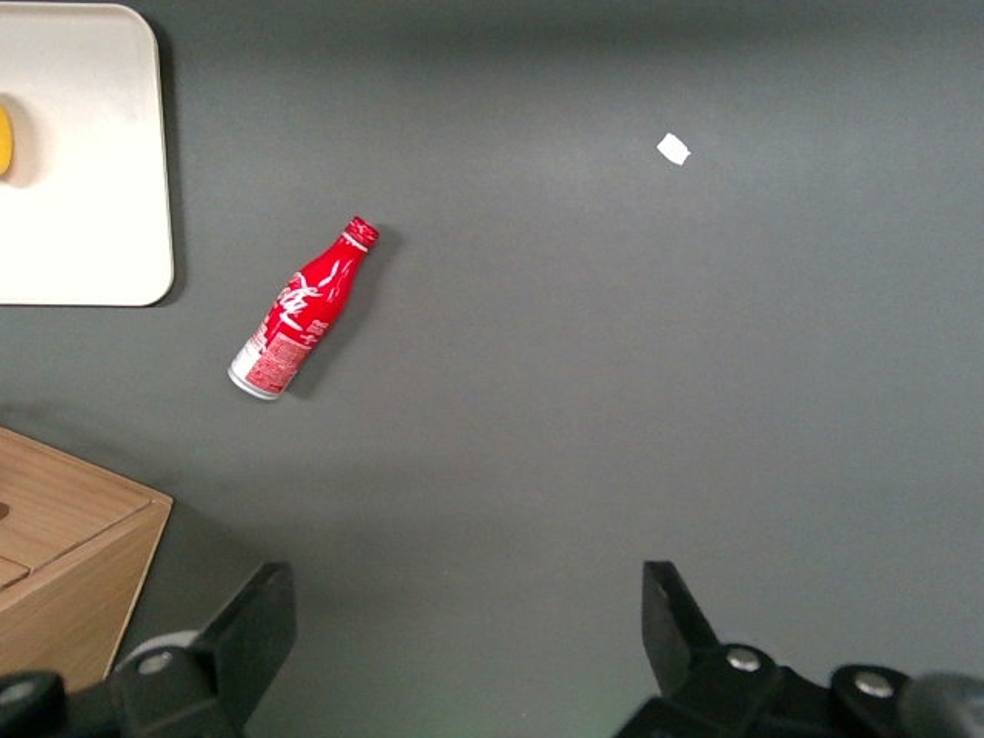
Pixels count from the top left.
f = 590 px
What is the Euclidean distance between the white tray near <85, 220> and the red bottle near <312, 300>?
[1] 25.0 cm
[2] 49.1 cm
1
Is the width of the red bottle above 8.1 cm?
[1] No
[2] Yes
1
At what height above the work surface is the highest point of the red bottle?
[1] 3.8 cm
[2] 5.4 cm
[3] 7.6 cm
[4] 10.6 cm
2
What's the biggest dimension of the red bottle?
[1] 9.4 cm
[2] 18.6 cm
2
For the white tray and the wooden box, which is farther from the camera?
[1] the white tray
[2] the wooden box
1
